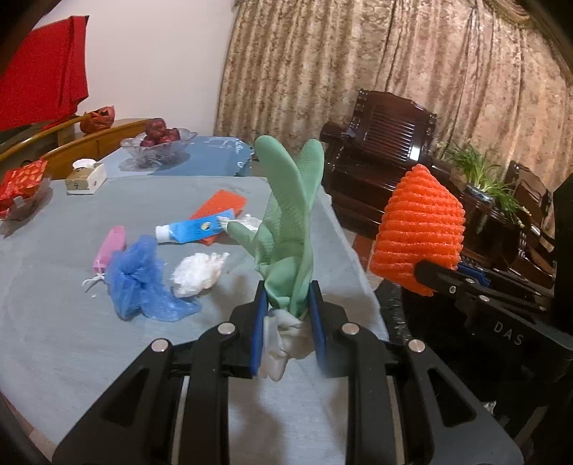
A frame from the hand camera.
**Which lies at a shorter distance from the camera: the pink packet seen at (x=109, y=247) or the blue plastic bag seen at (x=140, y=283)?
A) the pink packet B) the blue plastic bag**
B

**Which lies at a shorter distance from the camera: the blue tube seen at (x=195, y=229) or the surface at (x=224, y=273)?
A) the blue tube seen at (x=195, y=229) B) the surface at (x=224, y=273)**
B

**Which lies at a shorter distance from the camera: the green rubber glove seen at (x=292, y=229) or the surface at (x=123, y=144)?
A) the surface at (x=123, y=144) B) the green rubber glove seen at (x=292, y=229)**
B

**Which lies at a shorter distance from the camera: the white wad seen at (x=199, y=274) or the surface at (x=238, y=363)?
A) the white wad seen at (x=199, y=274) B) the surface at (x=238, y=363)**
B

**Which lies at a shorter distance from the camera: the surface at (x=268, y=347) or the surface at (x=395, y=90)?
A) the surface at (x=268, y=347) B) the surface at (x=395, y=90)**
A

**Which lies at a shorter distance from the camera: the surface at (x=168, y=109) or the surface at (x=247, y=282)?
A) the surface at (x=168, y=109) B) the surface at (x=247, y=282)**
B

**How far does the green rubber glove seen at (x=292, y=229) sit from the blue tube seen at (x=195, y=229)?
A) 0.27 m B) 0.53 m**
A

